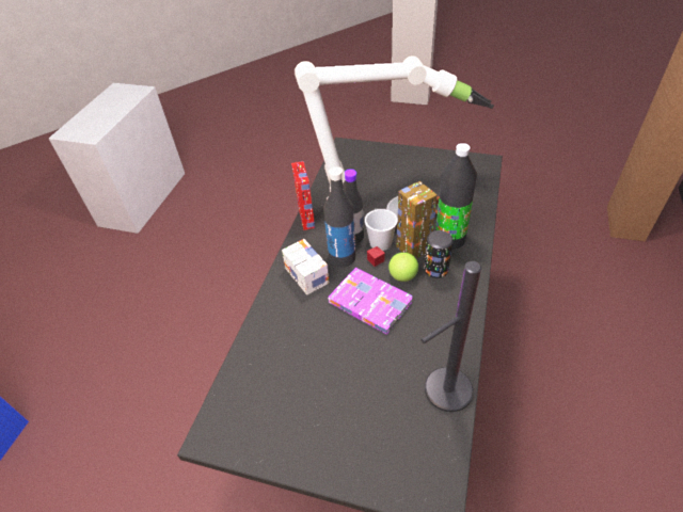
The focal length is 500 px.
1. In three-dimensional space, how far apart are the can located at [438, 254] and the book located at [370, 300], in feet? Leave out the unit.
0.7
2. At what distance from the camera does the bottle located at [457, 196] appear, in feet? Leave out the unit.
4.2
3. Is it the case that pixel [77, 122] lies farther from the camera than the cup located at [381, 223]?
yes
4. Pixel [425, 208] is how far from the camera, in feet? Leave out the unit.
4.2
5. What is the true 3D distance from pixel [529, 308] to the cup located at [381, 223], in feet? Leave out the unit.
3.4
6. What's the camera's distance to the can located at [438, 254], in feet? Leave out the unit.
4.2
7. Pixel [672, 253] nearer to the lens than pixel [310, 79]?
no
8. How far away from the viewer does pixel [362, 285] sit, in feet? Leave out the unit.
4.3
